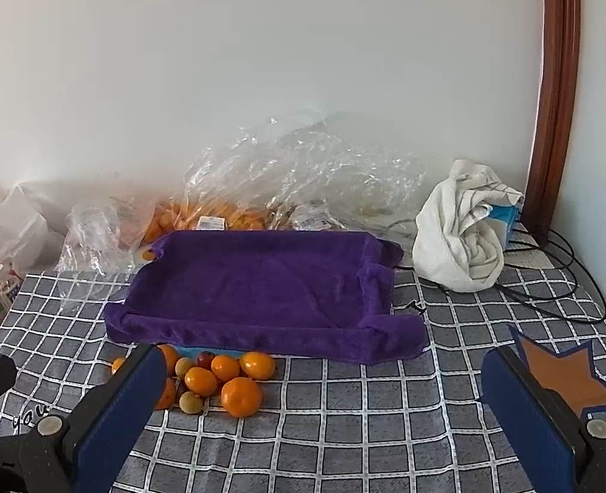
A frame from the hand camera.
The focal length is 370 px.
[INFO] camera-to-spot at pixel (305, 112) distance: 63.1 centimetres
[INFO] lens-to-tray at (257, 289) distance: 51.9 centimetres
[INFO] range to the spot at pixel (419, 19): 52.7 centimetres
[INFO] true distance the tray at (257, 289) to the spot at pixel (480, 454): 35.7 centimetres
